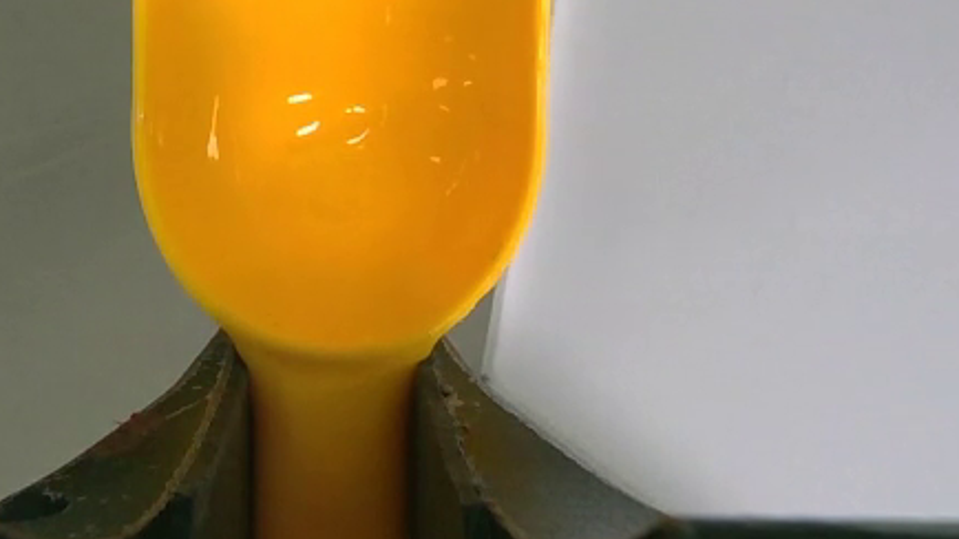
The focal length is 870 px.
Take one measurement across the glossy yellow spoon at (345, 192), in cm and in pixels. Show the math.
True size ≈ 5.3 cm
Opposite edges: (142, 192), (533, 192)
Size in the image = 533 - 142 = 391 px
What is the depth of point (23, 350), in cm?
45.8
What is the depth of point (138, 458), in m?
0.086
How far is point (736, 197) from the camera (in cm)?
58.7
